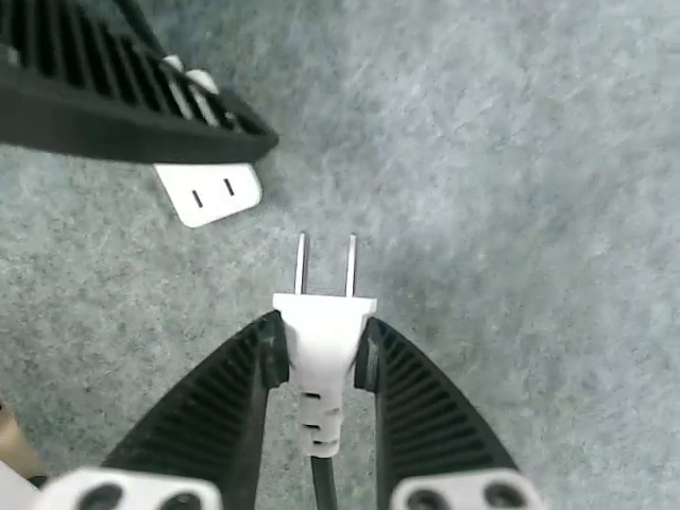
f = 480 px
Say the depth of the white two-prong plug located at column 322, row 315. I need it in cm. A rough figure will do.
About 12 cm.
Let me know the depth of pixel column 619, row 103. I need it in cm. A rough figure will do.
Close to 21 cm.
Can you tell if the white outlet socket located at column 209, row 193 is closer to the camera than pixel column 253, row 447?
No.
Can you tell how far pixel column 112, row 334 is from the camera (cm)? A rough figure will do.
Depth: 20 cm.
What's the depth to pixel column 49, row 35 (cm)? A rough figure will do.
I'd say 7 cm.
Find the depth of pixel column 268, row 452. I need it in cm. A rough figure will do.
Maybe 23 cm.
